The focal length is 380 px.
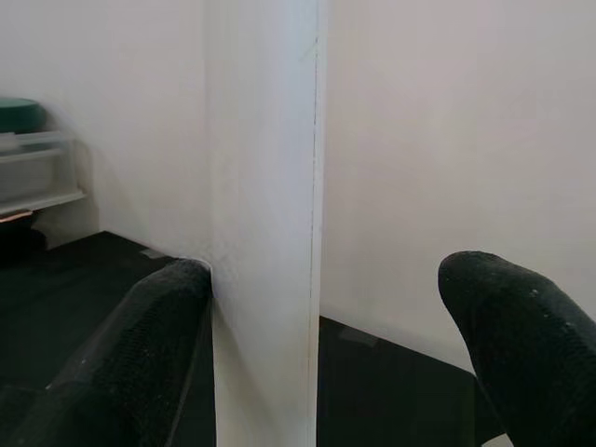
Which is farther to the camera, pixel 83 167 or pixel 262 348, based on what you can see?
pixel 83 167

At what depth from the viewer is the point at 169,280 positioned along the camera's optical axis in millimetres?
83

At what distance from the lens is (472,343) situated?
0.084 meters

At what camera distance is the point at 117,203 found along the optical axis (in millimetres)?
795

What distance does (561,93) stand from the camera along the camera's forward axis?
0.403 m

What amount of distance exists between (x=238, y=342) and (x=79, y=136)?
85.0 centimetres

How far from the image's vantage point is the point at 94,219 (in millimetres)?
825

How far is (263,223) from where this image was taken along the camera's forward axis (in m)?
0.084

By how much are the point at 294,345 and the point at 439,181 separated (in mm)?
437

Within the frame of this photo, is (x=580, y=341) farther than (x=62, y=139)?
No

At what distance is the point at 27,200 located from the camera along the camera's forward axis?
77.3 cm

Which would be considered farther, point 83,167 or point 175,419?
point 83,167

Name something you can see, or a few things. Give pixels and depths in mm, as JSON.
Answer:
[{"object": "leg", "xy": [264, 234], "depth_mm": 85}]

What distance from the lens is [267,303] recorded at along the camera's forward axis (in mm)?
91

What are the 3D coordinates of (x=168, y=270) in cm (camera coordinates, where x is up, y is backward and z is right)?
(-1.1, -8.6, -3.0)

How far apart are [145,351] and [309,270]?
42mm

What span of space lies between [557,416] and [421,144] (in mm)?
453

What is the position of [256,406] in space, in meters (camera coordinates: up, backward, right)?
(-0.046, -0.095, -0.011)
